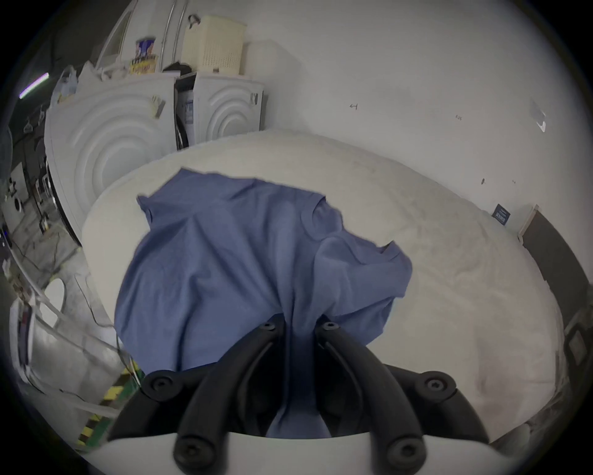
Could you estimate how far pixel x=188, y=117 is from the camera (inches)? 23.2 inches
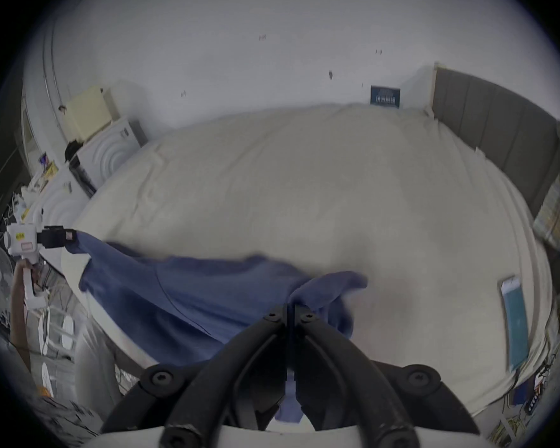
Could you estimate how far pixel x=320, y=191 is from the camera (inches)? 13.1 inches
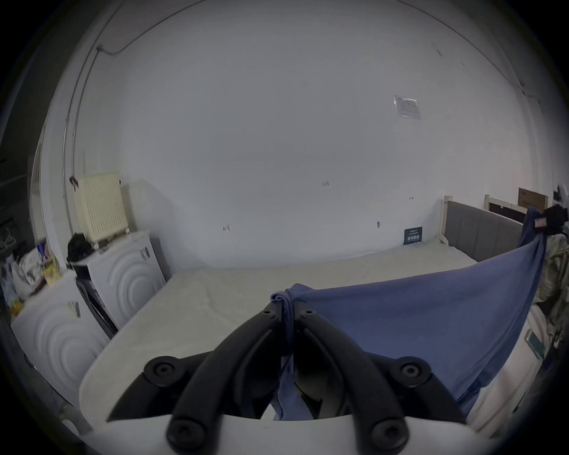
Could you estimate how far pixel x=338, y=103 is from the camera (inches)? 31.0 inches
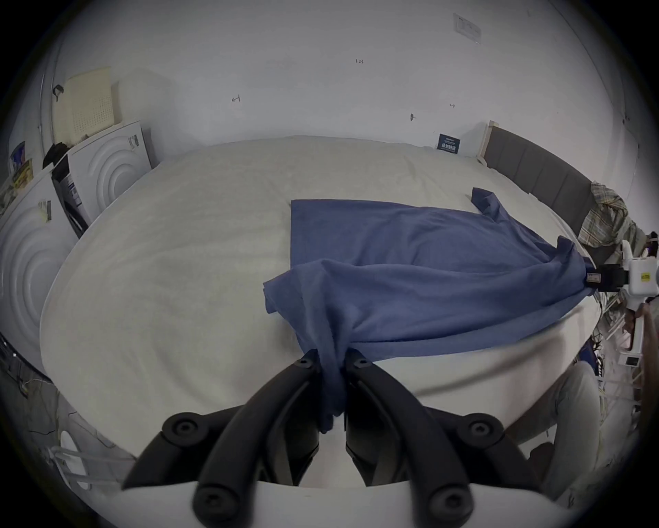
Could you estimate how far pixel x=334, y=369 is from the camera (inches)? 3.5 inches
